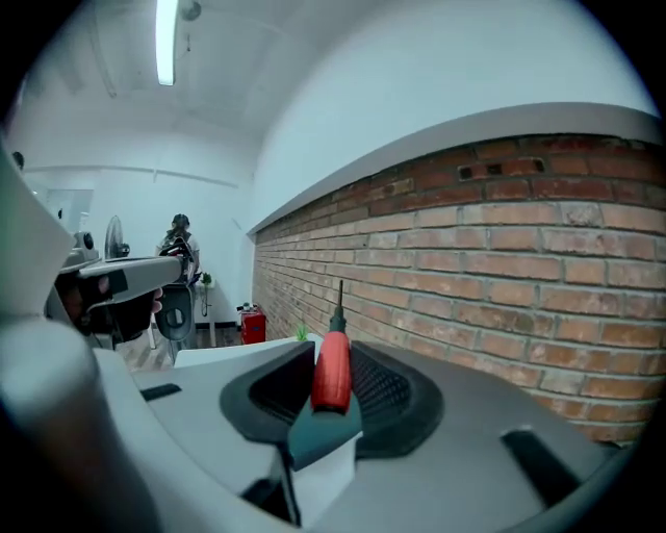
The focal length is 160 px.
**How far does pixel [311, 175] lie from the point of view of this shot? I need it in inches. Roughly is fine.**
24 in

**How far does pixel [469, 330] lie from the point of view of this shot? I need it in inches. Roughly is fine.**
11 in

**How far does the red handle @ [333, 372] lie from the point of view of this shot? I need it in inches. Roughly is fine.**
4 in

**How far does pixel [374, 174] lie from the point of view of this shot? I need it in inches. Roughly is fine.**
21 in

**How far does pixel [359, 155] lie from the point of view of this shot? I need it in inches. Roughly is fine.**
16 in

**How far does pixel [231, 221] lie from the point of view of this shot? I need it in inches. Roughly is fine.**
75 in

